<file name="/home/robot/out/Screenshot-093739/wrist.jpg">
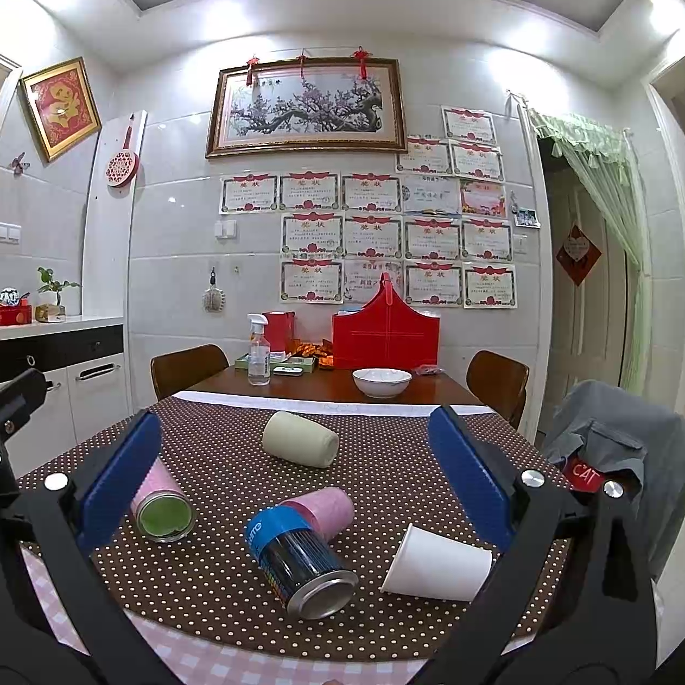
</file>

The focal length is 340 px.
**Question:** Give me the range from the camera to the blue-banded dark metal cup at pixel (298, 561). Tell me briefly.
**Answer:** Somewhere near 22.0 cm.

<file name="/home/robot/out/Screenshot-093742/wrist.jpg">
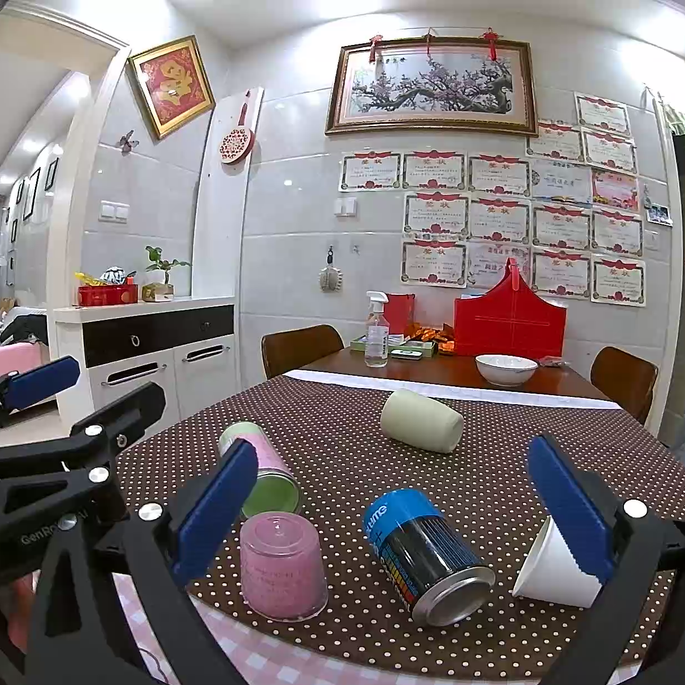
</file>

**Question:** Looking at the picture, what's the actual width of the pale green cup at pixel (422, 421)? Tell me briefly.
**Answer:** About 7.6 cm.

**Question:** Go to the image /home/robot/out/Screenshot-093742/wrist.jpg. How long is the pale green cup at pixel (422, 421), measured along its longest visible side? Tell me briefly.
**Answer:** It's about 12.1 cm long.

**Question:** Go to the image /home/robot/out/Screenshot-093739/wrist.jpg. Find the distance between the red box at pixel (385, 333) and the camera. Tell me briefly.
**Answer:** It's 123.1 cm away.

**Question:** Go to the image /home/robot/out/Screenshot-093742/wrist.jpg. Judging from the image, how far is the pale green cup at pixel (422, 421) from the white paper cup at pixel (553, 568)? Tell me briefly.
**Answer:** Roughly 30.0 cm.

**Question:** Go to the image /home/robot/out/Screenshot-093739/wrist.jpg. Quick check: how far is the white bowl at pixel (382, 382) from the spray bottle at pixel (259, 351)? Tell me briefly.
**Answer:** 39.0 cm or so.

